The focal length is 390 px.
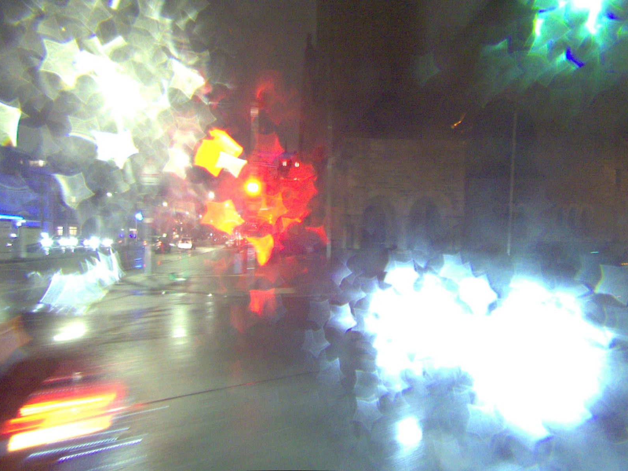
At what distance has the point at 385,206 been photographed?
93.3ft

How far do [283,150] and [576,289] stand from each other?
8.99m

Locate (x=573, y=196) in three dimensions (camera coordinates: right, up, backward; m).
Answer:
(20.46, 2.97, -31.75)

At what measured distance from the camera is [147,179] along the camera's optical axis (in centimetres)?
1504

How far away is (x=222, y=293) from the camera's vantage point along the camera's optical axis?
10.9 meters

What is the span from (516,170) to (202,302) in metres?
29.8

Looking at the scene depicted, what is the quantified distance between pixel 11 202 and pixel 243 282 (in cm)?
8806

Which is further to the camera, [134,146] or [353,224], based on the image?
[353,224]

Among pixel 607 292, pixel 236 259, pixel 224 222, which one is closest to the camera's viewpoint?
pixel 607 292

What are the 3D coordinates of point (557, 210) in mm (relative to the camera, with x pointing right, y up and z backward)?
(19404, 1942, -31953)

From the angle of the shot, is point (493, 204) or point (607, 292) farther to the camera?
point (493, 204)

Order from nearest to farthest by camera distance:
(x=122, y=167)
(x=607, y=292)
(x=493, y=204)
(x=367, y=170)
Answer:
(x=607, y=292), (x=122, y=167), (x=367, y=170), (x=493, y=204)

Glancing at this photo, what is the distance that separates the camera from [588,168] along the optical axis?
31863 mm

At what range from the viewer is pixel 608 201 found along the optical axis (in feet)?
110

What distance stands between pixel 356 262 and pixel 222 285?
8.08 metres

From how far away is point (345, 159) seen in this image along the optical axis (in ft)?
72.0

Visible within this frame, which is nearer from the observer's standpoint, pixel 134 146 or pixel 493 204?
pixel 134 146

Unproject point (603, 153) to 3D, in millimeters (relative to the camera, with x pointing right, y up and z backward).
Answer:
(22970, 6264, -32074)

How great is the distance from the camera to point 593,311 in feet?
12.2

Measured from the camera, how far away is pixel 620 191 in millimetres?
33715

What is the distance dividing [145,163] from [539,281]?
14.3 m

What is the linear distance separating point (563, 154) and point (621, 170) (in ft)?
19.3

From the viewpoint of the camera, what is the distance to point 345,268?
52.9ft
